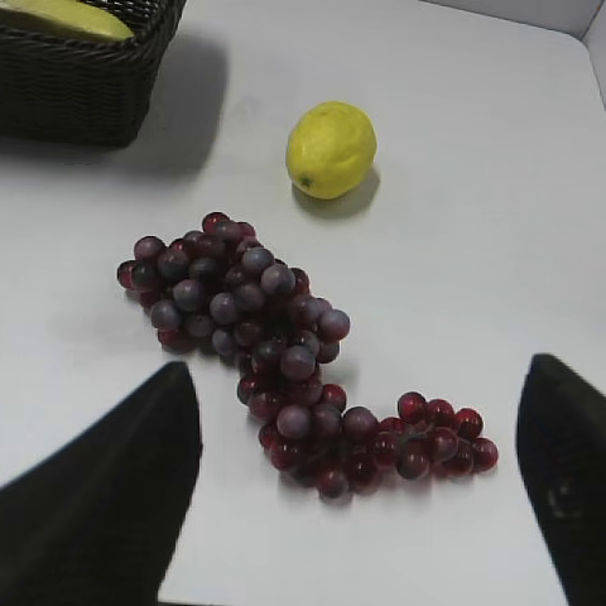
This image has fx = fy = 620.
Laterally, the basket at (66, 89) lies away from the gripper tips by 17.5 cm to the left.
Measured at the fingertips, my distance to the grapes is 20.0 cm.
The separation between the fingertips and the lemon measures 30.0 cm.
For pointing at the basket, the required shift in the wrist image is up.
